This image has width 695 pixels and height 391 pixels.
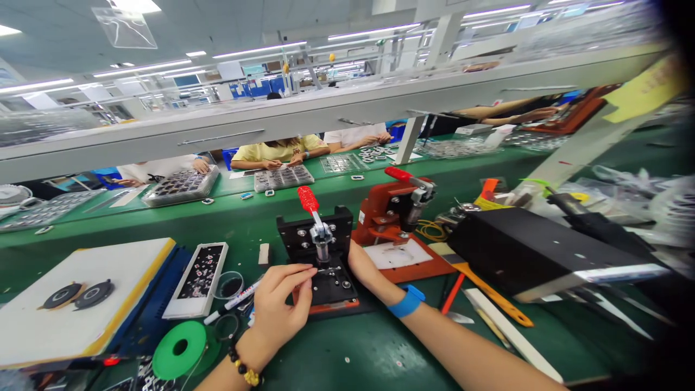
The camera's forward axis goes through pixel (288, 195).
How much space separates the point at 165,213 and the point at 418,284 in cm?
90.8

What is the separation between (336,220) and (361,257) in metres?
0.138

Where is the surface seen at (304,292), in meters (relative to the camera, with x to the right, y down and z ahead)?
(0.023, 0.189, 0.248)

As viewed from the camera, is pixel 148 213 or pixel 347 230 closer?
pixel 347 230

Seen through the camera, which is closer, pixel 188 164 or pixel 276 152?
pixel 276 152

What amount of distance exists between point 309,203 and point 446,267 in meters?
0.368

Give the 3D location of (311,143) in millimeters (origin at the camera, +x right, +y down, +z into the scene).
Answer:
(140, -418, 1036)

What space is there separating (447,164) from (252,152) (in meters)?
1.018

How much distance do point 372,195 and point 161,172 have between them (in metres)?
1.292

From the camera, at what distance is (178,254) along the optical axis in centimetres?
41.0

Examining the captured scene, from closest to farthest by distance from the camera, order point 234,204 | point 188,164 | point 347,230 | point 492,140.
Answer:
point 347,230, point 234,204, point 492,140, point 188,164

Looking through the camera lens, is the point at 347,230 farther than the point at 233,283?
No

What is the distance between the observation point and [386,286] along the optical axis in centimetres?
28.0

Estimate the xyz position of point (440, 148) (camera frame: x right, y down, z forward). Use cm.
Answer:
(78.5, -32.2, 87.3)

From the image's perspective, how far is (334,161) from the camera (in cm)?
93.7

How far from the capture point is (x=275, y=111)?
8.94 inches

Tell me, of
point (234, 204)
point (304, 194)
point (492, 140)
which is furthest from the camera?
point (492, 140)

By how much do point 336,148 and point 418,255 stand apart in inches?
42.15

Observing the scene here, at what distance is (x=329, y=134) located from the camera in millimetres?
1189

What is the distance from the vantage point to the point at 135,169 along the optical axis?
106.3cm

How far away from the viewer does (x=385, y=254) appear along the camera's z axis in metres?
0.382

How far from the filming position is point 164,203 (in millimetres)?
797

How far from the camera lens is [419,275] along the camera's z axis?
13.38 inches
